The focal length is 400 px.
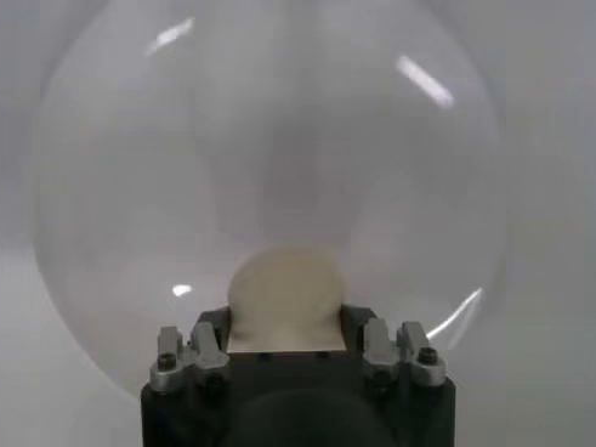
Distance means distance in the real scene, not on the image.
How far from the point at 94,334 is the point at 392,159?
0.787 feet

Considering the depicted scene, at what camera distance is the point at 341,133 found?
0.937ft

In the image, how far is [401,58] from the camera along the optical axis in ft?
0.917

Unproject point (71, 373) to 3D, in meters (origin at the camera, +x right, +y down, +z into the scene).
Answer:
(-0.159, 0.105, 0.268)

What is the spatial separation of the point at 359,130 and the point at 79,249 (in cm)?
20.8

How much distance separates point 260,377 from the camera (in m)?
0.154

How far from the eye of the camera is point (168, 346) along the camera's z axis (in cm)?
16.4

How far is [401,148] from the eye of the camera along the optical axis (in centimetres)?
28.9

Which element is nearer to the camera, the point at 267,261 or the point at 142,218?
the point at 267,261

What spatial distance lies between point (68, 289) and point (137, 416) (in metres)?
0.102

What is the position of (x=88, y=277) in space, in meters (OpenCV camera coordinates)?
(-0.141, 0.036, 0.259)

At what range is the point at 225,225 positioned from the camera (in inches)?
10.92

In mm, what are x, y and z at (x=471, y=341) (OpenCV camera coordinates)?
(130, 89, 304)

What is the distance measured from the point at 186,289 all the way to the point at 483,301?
0.712 feet

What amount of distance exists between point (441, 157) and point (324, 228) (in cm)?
9.7

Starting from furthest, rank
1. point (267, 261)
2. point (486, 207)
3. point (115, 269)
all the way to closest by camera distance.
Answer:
point (486, 207) → point (115, 269) → point (267, 261)

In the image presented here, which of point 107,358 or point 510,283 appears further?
point 510,283

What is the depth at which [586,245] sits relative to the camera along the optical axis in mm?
316

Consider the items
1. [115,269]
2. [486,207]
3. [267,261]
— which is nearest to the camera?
[267,261]

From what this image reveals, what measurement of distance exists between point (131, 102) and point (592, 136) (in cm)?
33.8

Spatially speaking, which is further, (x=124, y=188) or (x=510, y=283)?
(x=510, y=283)

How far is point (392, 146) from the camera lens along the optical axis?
0.289 metres

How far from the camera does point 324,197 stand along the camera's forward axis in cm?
28.6
